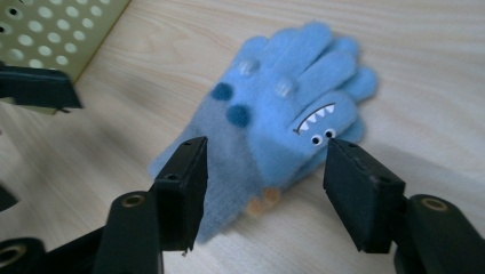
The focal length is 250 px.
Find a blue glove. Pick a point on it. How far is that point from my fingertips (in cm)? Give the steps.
Where the fingertips would meet: at (261, 156), depth: about 11.2 cm
Blue glove: at (286, 114), depth: about 13.0 cm
Ahead = object depth - fingertip depth = 13.0 - 11.2 = 1.8 cm
Right of the fingertips: about 1.5 cm
Down from the fingertips: about -2.0 cm
Straight-line distance = sqrt(ahead^2 + right^2 + down^2) = sqrt(1.8^2 + 1.5^2 + (-2.0)^2) = 3.1 cm
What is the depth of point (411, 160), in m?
0.118
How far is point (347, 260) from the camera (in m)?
0.117
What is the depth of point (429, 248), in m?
0.052
